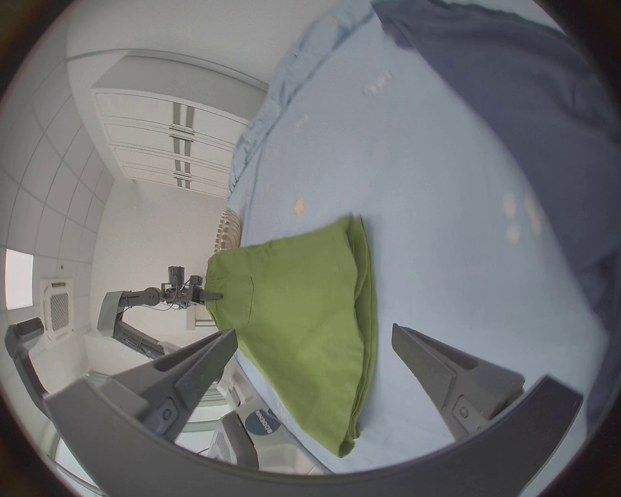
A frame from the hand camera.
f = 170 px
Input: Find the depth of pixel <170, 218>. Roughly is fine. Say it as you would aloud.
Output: two thousand one hundred thirty-six millimetres
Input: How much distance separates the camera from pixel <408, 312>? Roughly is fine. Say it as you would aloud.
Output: one hundred twenty-three millimetres
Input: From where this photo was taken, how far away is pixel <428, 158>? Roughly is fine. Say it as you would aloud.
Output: one hundred twenty-one millimetres
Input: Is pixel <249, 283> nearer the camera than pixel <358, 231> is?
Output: no
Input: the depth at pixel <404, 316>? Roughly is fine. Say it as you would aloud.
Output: one hundred twenty-six millimetres
